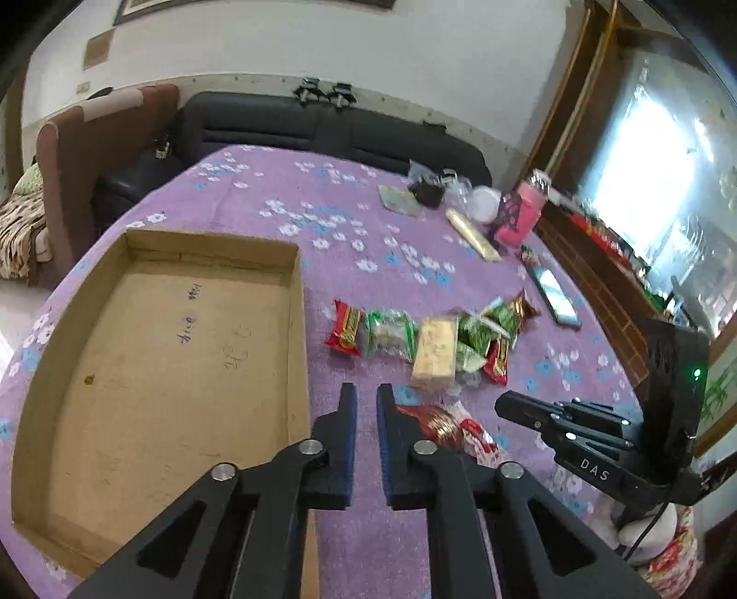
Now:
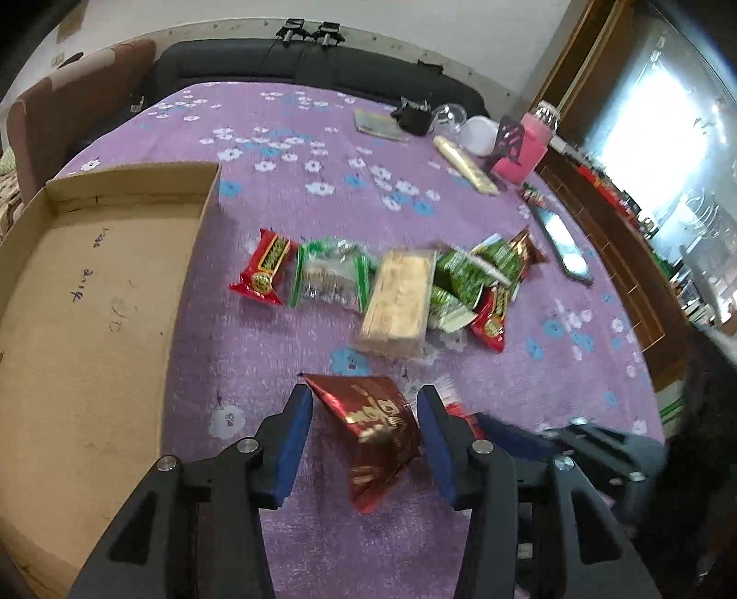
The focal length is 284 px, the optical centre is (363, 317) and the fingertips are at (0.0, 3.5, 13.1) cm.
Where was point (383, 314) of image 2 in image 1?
[426, 361]
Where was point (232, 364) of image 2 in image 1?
[330, 398]
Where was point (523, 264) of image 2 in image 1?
[520, 320]
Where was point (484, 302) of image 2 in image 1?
[492, 351]
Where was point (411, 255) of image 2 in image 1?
[441, 320]
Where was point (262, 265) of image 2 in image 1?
[346, 328]
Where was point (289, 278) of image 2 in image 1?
[361, 337]
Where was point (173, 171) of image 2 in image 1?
[259, 245]
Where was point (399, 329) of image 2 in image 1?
[438, 371]
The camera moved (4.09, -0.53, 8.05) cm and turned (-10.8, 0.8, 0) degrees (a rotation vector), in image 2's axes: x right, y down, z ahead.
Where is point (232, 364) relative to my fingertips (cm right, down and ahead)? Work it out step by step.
Same point in image 1: (330, 398)
Lens distortion: too large to triangulate
Estimated depth: about 13.8 cm
Right of the camera: about -7.0 cm
Down from the camera: about 2.5 cm
From the fingertips = (right, down, depth) - fingertips = (-7.0, 2.5, 13.8) - (0.0, 3.5, 13.1) = (-7.0, -1.0, 0.7) cm
If I closed now, would that point be between the fingertips? no
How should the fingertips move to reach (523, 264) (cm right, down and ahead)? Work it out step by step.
Same point in image 1: (520, 320)
Lens distortion: too large to triangulate
Estimated depth: about 24.6 cm
Right of the camera: about 15.9 cm
Down from the camera: about -5.3 cm
From the fingertips = (right, down, depth) - fingertips = (15.9, -5.3, 24.6) - (0.0, 3.5, 13.1) = (15.9, -8.8, 11.5) cm
If I closed now, would that point be between the fingertips? no
